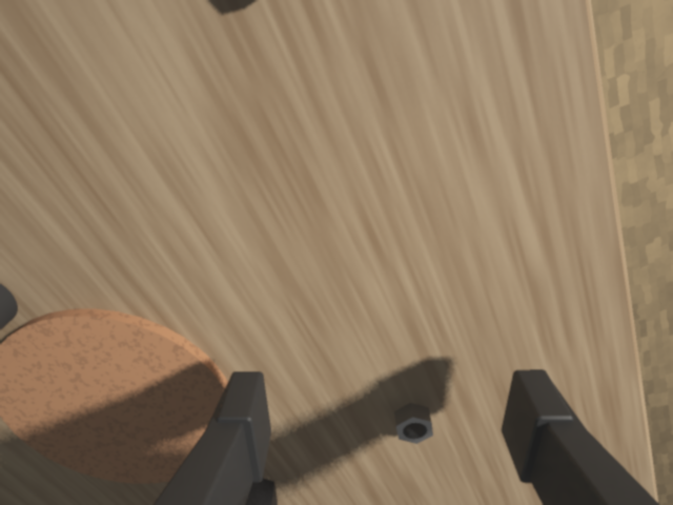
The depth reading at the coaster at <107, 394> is 0.152 m.
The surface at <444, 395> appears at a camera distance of 0.157 m.
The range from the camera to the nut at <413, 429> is 0.162 m.
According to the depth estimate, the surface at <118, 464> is 0.172 m from the camera.
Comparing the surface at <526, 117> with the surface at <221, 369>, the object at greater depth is the surface at <221, 369>.
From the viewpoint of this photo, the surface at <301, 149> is 0.113 m away.
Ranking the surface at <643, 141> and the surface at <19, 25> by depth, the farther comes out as the surface at <643, 141>.
